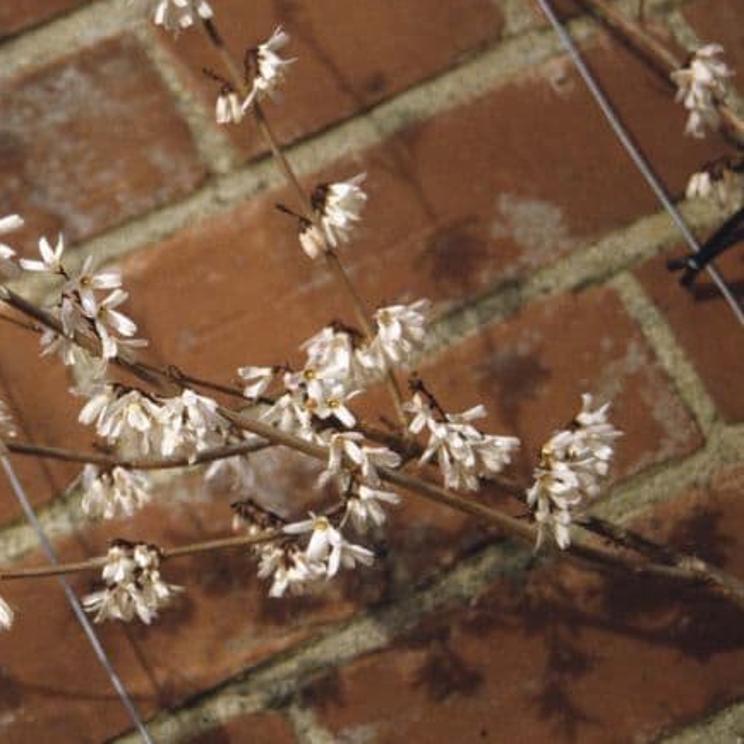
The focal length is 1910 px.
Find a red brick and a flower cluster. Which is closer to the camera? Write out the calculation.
Red brick: pixel (424, 215), depth ≈ 69.8 cm
Flower cluster: pixel (571, 472), depth ≈ 62.4 cm
Comparison: 62.4 < 69.8
Closer: flower cluster
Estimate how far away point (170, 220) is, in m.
0.70
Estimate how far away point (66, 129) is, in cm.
70.0
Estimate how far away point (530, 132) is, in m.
0.70
